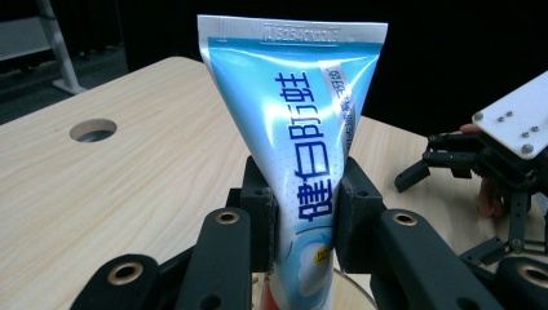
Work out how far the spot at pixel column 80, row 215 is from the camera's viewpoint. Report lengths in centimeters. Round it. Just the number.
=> 24
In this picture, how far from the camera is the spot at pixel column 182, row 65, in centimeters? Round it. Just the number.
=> 50
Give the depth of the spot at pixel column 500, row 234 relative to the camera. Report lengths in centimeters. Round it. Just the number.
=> 29
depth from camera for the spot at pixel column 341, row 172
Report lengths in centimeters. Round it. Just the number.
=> 8
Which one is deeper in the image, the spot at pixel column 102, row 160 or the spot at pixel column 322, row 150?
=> spot at pixel column 102, row 160
